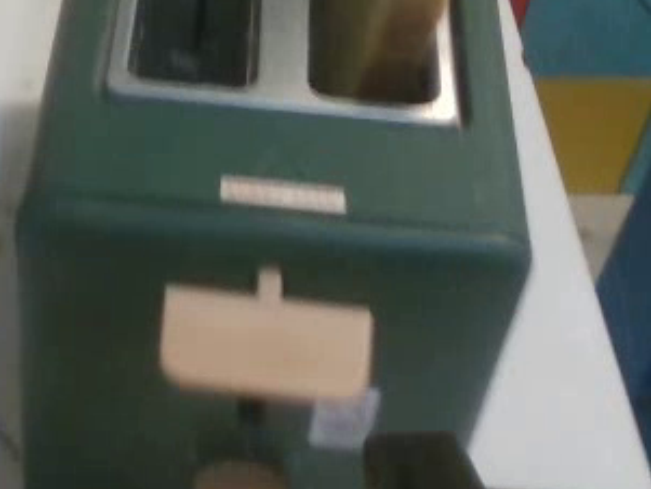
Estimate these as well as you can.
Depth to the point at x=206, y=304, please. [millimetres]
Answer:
308 mm
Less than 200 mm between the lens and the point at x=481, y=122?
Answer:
No
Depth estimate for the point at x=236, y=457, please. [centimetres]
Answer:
37.2 cm
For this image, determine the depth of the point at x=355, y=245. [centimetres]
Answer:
31.2 cm
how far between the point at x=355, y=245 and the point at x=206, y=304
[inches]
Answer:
1.5 in
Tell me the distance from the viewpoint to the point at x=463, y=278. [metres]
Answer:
0.319 m
